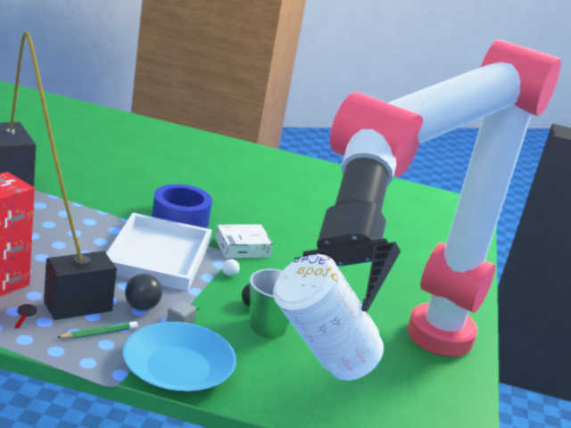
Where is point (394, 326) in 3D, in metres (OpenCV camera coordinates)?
(0.177, 0.183, 1.422)

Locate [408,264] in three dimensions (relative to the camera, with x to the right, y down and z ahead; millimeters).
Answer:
(227, 93, 1619)

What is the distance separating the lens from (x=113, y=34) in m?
4.021

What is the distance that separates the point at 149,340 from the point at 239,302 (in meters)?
0.199

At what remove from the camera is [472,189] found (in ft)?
4.175

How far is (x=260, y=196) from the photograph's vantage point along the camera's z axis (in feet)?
5.795

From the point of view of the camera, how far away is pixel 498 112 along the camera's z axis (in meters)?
1.214

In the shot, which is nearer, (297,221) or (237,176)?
(297,221)

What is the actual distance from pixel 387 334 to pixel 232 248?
31.1 centimetres

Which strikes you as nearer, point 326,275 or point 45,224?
point 326,275

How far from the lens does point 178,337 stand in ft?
4.179

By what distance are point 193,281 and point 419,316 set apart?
371mm

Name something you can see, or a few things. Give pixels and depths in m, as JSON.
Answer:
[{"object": "cup", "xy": [265, 306], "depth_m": 1.299}, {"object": "ball", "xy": [144, 292], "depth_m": 1.305}]

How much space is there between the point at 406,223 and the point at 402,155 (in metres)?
0.709

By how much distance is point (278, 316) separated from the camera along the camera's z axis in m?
1.308

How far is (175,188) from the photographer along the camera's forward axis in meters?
1.626

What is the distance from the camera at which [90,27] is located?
3962mm

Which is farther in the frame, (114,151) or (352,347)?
(114,151)
